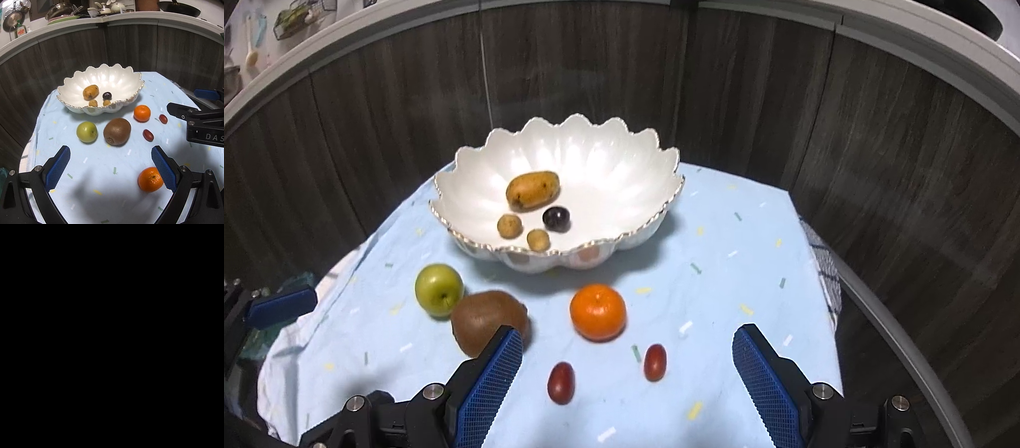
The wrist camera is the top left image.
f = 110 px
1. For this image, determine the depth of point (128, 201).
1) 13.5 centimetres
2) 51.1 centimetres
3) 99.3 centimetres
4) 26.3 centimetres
1
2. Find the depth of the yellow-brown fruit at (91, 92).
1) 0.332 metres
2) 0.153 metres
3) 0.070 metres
1
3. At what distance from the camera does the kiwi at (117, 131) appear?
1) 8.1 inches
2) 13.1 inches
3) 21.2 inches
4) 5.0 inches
1
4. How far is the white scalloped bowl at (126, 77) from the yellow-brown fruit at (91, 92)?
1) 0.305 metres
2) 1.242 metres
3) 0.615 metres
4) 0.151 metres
4
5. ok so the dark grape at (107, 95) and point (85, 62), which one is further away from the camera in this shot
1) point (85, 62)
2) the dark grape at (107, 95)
1
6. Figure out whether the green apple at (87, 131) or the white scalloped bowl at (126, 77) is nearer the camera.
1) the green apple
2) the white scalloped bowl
1
